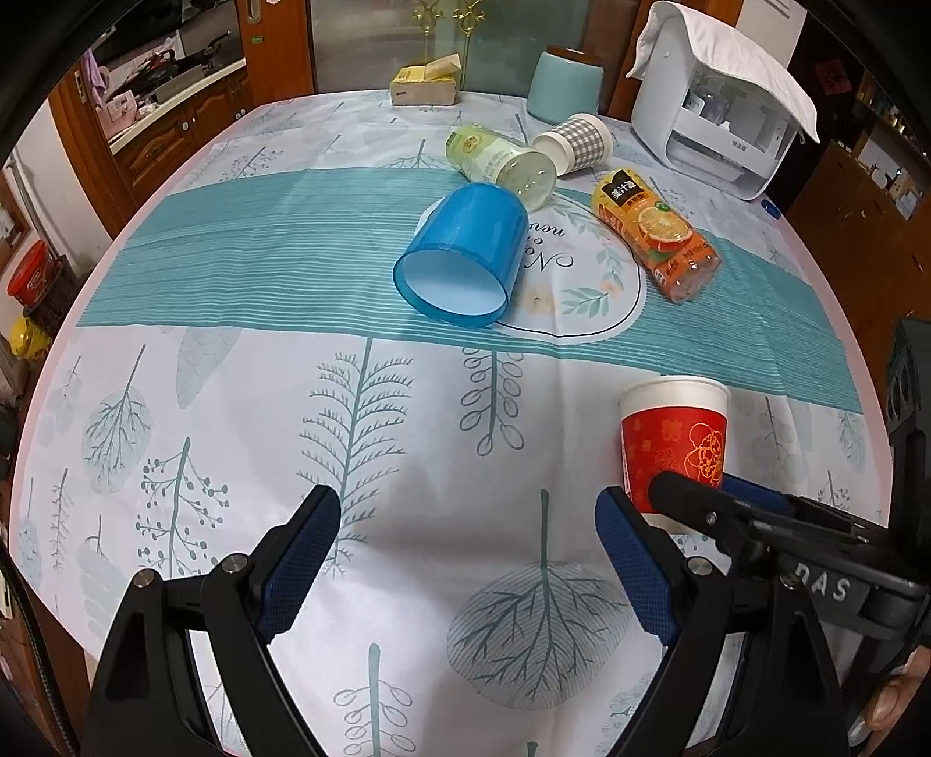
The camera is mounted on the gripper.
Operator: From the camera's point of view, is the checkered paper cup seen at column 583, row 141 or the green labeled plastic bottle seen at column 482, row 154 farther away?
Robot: checkered paper cup
